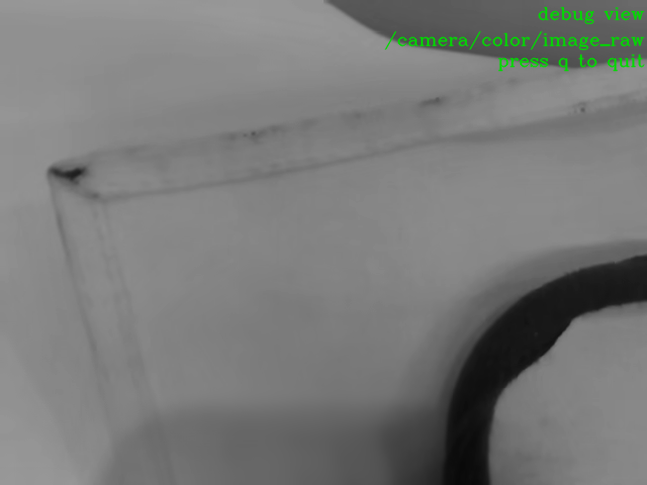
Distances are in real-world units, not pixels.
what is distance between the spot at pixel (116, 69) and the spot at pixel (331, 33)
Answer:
Estimated: 9.9 cm.
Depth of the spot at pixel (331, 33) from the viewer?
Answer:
Approximately 29.4 cm.
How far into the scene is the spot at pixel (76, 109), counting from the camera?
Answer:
Roughly 26.7 cm from the viewpoint.
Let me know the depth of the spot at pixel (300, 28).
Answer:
The camera is 29.1 cm from the spot at pixel (300, 28).
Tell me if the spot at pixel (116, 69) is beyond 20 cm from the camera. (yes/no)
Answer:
Yes
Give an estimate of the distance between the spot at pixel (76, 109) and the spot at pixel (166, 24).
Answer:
Straight line: 5.6 cm.
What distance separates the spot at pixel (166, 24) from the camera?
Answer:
The camera is 27.9 cm from the spot at pixel (166, 24).
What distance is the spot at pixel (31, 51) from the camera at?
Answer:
Its depth is about 26.8 cm.
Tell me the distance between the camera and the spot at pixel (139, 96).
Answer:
The spot at pixel (139, 96) sits about 27.2 cm away.
